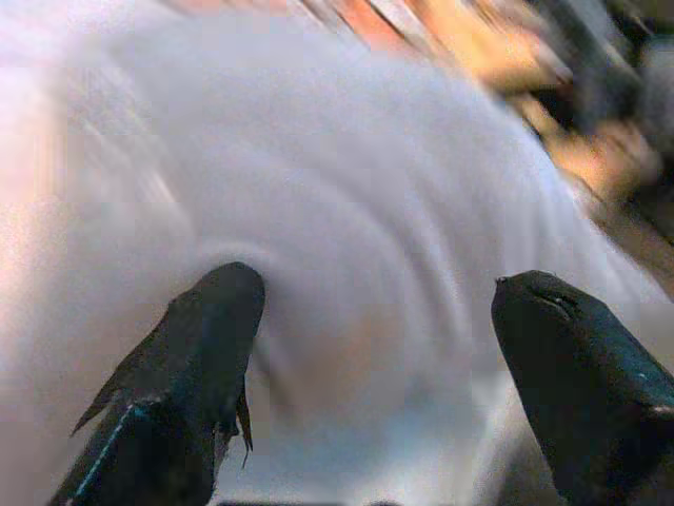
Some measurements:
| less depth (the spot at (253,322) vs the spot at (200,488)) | the spot at (200,488) |
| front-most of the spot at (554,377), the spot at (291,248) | the spot at (554,377) |
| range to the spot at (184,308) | 7.5 cm |
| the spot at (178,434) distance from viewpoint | 6.3 cm |
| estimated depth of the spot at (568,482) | 7.3 cm |
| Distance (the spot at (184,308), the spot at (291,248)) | 4.1 cm |
